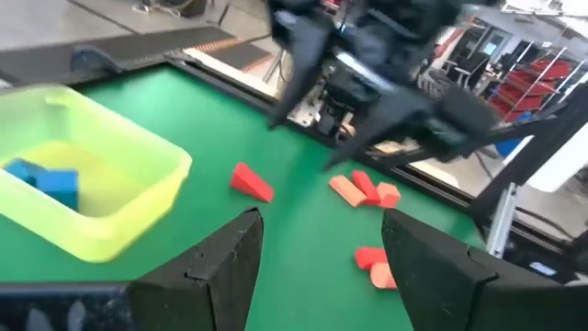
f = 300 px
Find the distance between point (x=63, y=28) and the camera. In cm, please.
Around 237.3 centimetres.

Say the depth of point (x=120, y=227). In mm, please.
Around 246 millimetres.

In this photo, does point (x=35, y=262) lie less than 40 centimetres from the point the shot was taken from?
Yes.

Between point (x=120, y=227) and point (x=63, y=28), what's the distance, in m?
Around 2.982 metres.

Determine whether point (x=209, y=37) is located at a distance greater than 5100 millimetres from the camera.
No.

